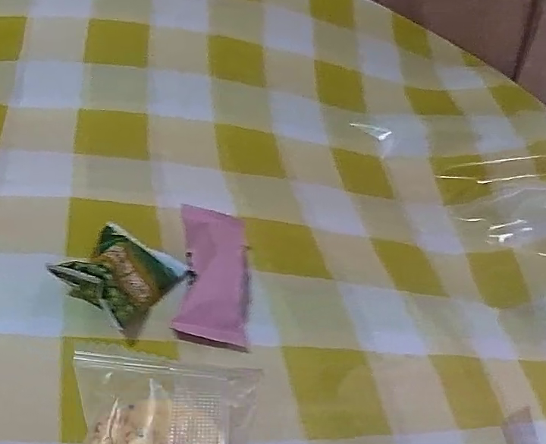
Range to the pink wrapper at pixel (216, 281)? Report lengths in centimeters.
I'd say 25.1 cm.
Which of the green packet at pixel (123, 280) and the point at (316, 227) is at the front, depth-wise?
the green packet at pixel (123, 280)
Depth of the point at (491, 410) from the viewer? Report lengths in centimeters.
26.7 cm from the camera.
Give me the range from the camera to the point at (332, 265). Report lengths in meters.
0.312 m or so.
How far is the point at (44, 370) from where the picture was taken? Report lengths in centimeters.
I'd say 17.3 cm.
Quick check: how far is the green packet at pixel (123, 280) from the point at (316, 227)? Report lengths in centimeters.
~16.1 cm
